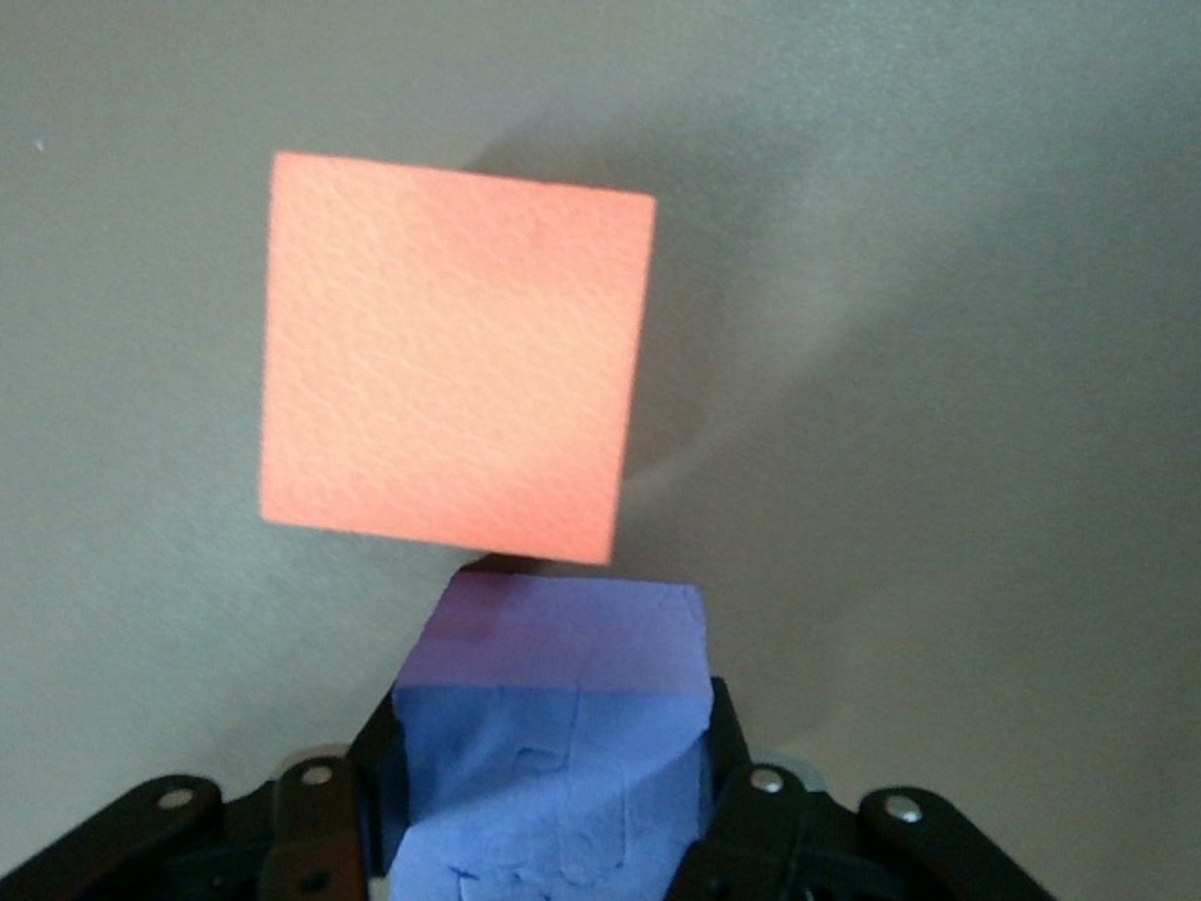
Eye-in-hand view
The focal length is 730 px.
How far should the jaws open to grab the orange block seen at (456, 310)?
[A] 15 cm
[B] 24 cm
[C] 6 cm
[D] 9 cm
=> [C] 6 cm
